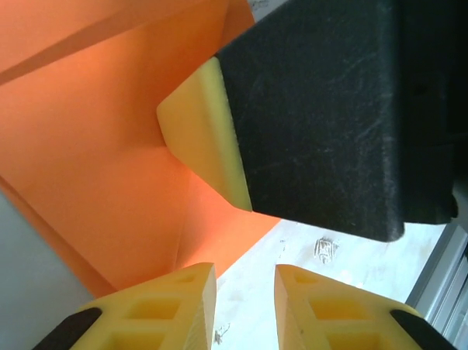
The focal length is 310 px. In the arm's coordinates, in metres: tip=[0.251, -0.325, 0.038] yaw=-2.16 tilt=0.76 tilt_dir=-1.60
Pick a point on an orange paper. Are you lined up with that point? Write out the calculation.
Orange paper: at (95, 51)
Spot straight below the gripper: (205, 255)
Offset right in the picture: about -0.035 m
Offset up in the picture: about 0.067 m
Picture right, in the arm's axes = (cos(yaw), sin(yaw)) = (cos(-2.16), sin(-2.16)) = (-0.556, -0.831)
Picture up, in the arm's axes = (-sin(yaw), cos(yaw)) = (0.831, -0.556)
Move = offset right * picture right + offset up * picture up = -0.035 * (-0.556, -0.831) + 0.067 * (0.831, -0.556) = (0.075, -0.008) m
New position = tip + move = (0.251, -0.325) + (0.075, -0.008) = (0.326, -0.333) m
Distance to move = sqrt(0.075^2 + (-0.008)^2) = 0.075 m
Lined up (within 0.02 m)? 0.075 >= 0.02, so no
